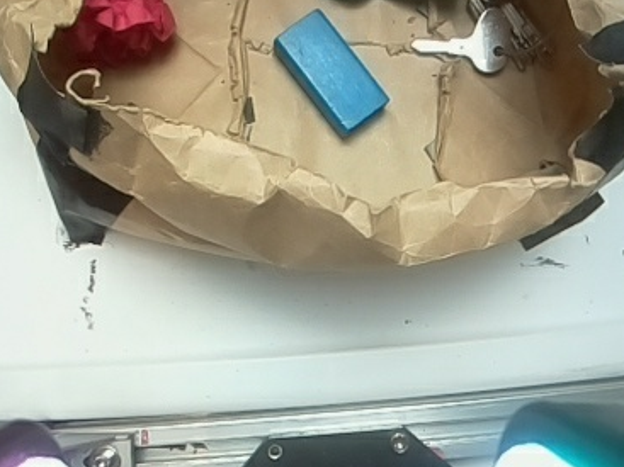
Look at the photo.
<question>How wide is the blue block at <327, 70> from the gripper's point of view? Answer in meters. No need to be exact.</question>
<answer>0.03</answer>
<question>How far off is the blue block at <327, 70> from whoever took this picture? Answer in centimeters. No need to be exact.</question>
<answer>29</answer>
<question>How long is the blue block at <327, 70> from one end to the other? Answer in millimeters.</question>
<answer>62</answer>
